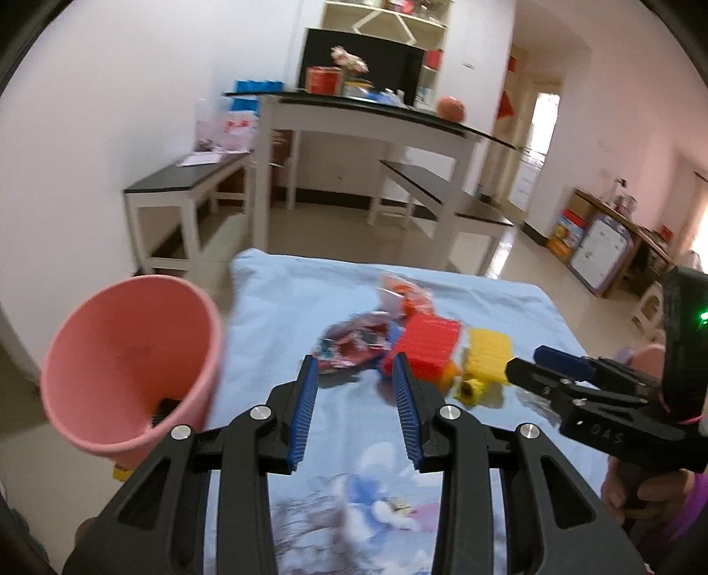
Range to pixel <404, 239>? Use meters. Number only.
1.728
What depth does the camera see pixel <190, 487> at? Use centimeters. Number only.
4.8
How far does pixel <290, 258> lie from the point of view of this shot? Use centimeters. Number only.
36.9
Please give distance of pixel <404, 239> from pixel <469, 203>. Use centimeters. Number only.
70.1
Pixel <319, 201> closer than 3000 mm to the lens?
yes
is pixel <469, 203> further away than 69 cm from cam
yes
